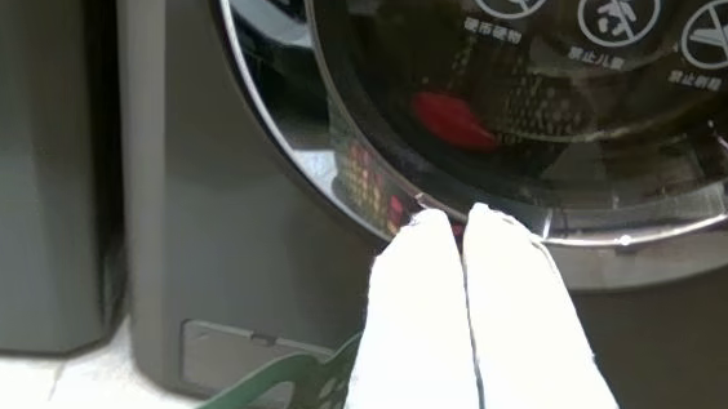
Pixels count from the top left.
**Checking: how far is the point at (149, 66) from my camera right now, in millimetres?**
Approximately 653 millimetres

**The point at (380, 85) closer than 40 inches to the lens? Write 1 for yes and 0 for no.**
1

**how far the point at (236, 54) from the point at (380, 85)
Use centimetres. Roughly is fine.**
Approximately 11 centimetres

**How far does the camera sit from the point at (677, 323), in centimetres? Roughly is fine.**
Approximately 79 centimetres

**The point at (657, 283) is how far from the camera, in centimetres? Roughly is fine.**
Approximately 74 centimetres

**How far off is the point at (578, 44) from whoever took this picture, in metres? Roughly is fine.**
Approximately 0.60 metres

